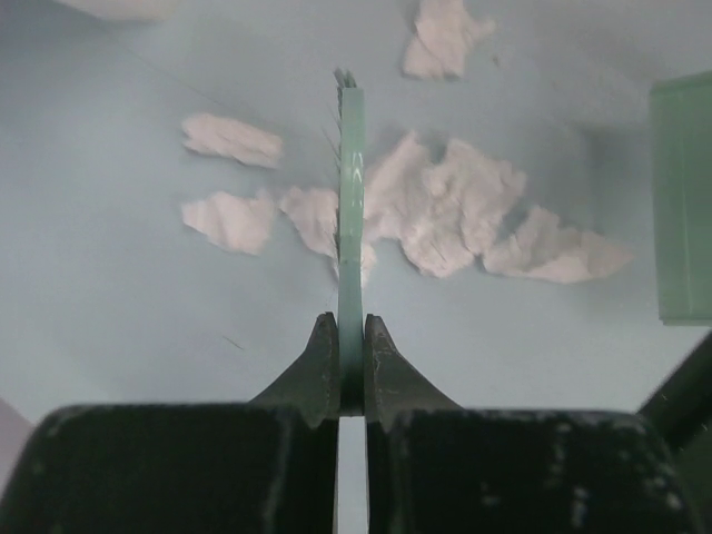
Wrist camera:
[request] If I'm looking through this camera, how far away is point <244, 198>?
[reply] About 0.40 m from the camera.
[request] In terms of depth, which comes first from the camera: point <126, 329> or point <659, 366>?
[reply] Point <659, 366>, by the look of it.
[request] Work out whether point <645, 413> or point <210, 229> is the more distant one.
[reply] Point <210, 229>, it's more distant.
